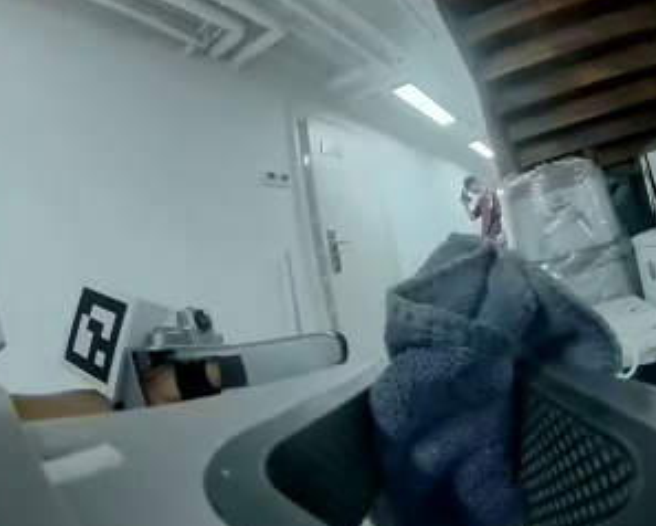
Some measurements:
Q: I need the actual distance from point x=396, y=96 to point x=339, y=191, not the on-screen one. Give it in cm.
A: Straight line: 145.5 cm.
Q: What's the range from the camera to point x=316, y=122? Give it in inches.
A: Around 99.9 in.
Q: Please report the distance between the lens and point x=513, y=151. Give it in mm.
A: Around 2038 mm.
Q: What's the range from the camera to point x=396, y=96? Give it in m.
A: It's about 3.216 m away.
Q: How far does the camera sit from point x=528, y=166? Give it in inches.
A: Point x=528, y=166 sits about 80.7 in away.
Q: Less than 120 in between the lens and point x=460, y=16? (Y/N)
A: Y
